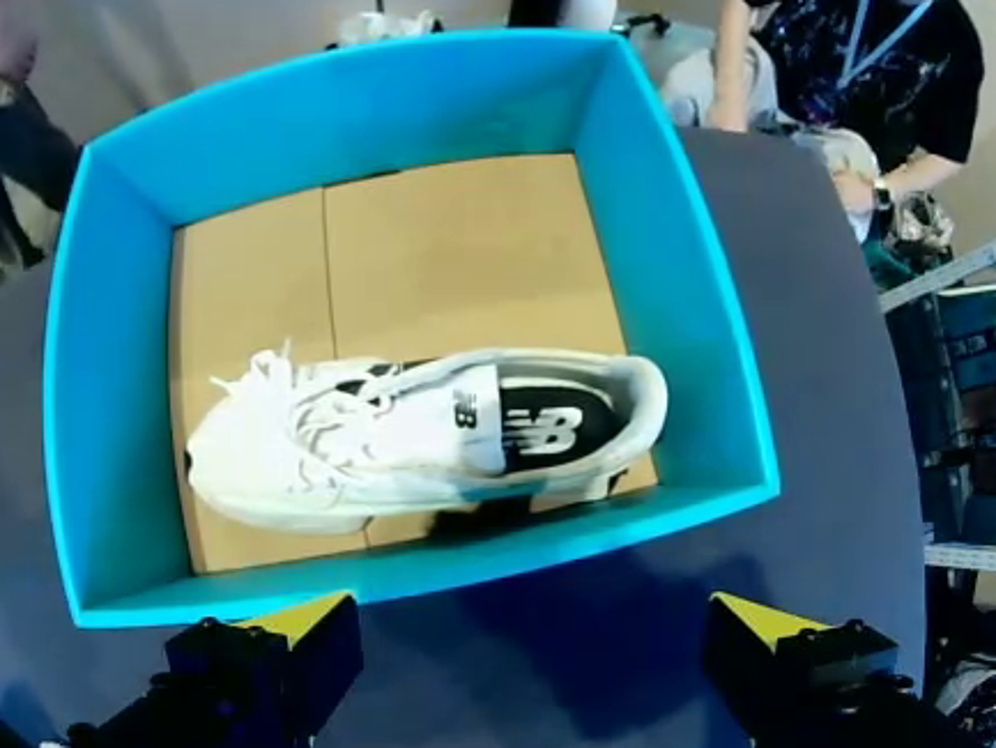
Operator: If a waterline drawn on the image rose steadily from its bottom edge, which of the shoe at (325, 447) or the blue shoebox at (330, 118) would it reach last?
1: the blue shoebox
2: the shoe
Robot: 1
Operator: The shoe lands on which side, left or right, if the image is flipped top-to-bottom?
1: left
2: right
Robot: 1
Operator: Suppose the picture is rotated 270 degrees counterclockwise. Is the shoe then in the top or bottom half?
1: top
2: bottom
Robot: 1
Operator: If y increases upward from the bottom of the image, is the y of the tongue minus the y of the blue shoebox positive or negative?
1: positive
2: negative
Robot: 2
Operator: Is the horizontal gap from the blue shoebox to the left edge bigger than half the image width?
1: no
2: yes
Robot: 1
